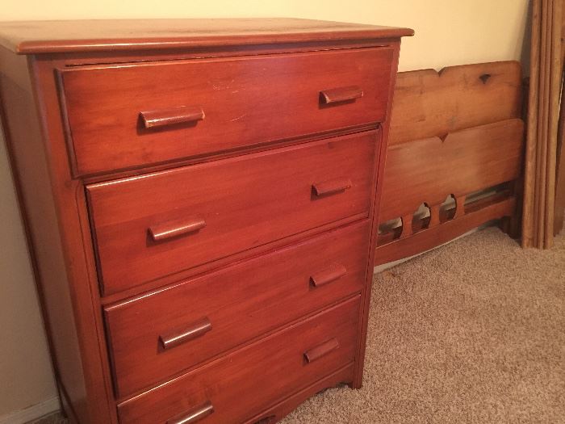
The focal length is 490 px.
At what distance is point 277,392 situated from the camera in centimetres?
128

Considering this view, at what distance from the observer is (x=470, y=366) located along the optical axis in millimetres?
1599

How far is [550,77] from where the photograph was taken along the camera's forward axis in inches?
81.7

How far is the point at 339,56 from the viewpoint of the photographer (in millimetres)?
983

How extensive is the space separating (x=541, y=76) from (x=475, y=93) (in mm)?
343

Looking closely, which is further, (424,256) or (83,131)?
(424,256)

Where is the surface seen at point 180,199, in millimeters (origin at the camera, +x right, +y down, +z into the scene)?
(-185, -23, 883)

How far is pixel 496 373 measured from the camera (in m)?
1.57

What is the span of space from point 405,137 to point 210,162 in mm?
1121

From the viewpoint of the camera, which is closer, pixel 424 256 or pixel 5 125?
pixel 5 125

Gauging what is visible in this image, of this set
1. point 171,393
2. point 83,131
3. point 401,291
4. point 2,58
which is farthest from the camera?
point 401,291

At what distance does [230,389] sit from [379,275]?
108 cm

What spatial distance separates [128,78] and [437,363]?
4.39 ft

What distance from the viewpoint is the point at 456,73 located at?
1.90 metres

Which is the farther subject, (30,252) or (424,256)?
(424,256)

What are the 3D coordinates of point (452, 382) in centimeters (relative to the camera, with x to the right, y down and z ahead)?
(53, 53, 153)

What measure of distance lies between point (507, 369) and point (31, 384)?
1.45 m

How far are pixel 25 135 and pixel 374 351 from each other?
125 cm

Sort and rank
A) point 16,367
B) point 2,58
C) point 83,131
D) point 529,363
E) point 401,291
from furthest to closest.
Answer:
point 401,291, point 529,363, point 16,367, point 2,58, point 83,131

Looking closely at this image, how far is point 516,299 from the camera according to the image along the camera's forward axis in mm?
1944

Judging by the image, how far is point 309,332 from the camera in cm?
127

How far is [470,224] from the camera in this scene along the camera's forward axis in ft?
7.32

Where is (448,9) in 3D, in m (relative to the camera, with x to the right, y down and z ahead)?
(0.63, -0.77, 1.87)
